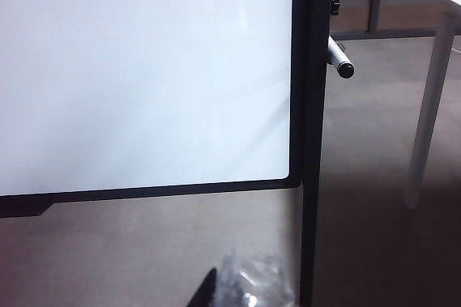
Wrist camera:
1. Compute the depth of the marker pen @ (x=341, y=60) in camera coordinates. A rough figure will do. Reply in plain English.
Maybe 36 centimeters.
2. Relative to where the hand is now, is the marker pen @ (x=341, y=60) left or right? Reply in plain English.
Right, judging by the image.
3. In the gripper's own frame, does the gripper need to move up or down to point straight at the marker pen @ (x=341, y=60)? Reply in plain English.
Shift down.
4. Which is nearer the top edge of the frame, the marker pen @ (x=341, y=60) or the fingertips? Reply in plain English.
The marker pen @ (x=341, y=60) is nearer the top of the frame than the fingertips.
